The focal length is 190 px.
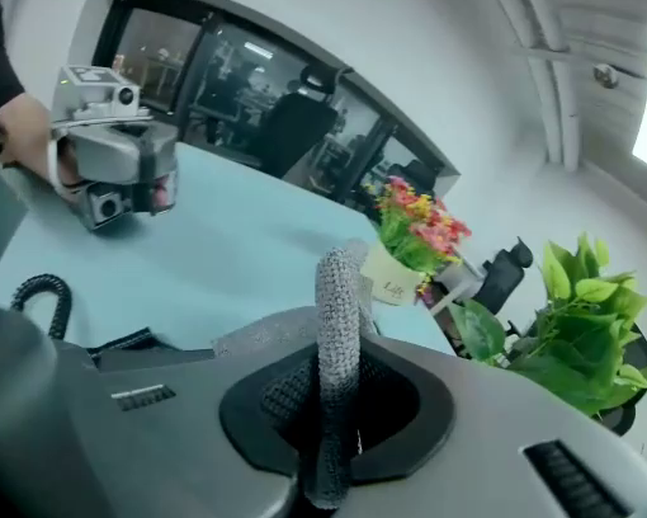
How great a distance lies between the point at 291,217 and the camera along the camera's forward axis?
1.350 ft

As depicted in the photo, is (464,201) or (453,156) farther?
(464,201)

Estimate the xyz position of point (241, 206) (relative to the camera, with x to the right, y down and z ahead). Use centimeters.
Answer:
(-15.9, -9.8, 34.9)

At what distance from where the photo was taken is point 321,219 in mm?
479

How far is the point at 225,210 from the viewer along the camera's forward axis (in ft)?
1.045

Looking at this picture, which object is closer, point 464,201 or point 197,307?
point 197,307

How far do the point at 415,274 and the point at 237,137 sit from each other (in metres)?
1.762

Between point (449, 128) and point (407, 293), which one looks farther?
point (449, 128)

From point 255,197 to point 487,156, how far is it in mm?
2959

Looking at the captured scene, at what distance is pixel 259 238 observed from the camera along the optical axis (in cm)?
31.4

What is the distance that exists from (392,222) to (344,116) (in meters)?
1.745

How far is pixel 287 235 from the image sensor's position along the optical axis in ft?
1.179

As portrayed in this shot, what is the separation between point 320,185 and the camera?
1995mm

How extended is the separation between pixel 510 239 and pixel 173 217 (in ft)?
11.005

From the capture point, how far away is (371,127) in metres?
1.605

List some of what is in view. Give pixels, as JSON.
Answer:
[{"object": "cord", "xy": [61, 302]}, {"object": "grey knitted cloth", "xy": [335, 338]}]

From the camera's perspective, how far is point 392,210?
29.7 cm

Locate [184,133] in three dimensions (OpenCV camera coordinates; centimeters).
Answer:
(-123.0, -102.3, 127.4)
